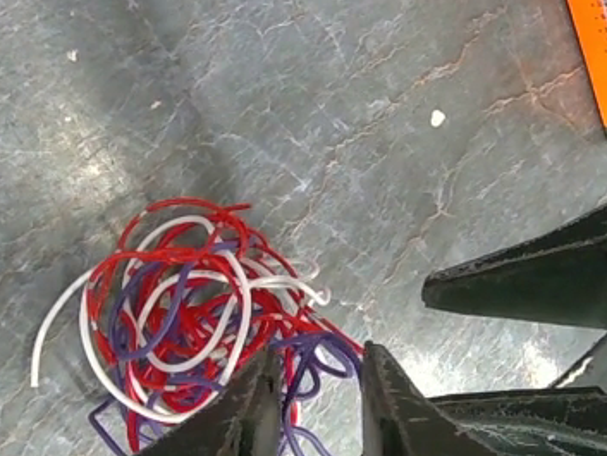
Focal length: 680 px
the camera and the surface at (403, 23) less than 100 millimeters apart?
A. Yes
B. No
B. No
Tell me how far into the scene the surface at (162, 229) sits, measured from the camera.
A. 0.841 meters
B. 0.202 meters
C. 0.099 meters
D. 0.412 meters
B. 0.202 meters
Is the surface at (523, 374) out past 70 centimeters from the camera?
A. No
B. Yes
A. No
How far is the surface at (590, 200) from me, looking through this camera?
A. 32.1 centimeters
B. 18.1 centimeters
A. 32.1 centimeters
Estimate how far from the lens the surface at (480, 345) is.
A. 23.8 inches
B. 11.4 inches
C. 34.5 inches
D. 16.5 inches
B. 11.4 inches
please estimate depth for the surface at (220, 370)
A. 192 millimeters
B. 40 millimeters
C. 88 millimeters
A. 192 millimeters
